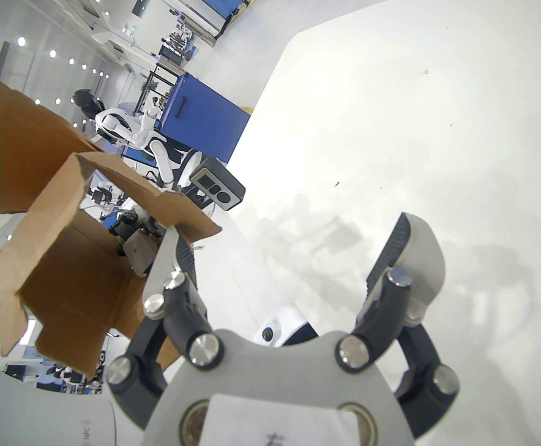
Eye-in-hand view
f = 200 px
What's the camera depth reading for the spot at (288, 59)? The distance from the camera to the spot at (288, 59) comes out to 61.6 cm.
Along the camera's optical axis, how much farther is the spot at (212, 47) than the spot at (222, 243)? From the camera, the spot at (212, 47) is more distant than the spot at (222, 243) by 324.8 cm.
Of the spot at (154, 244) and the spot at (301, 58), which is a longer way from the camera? Of the spot at (154, 244) and the spot at (301, 58), the one with the larger depth is the spot at (301, 58).
